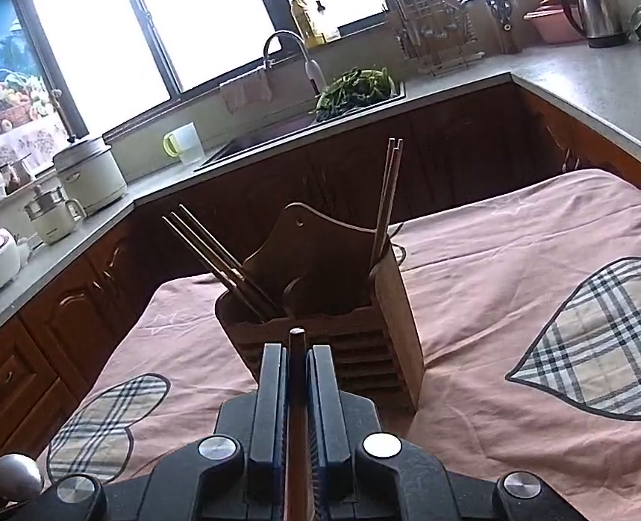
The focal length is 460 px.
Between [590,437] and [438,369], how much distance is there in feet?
0.546

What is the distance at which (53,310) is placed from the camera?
1192 millimetres

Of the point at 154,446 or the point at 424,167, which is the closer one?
the point at 154,446

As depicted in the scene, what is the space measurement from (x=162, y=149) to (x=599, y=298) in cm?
211.7

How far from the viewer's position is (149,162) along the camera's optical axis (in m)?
2.172

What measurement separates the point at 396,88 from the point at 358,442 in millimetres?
1642

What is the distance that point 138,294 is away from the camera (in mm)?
1574

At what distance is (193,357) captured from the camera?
22.84 inches

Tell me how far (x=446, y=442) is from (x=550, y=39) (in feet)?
5.381

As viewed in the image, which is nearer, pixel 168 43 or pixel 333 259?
pixel 333 259

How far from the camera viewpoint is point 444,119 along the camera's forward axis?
132.4cm

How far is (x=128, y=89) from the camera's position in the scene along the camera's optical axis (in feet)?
7.222

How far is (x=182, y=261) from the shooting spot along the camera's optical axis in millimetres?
1734

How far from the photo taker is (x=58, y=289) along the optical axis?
1.229 metres

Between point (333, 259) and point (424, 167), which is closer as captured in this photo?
point (333, 259)

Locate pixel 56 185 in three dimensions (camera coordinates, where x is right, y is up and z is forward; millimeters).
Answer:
(-1109, 308, 1689)

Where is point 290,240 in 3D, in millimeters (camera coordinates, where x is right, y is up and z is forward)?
(-26, 17, 399)
